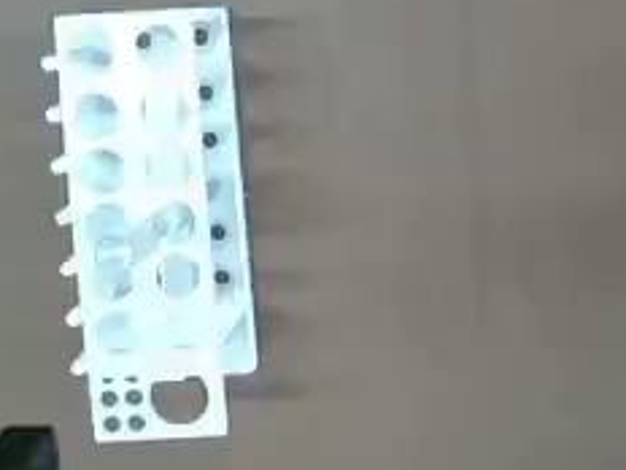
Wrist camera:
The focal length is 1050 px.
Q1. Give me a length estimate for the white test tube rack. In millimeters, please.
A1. 219

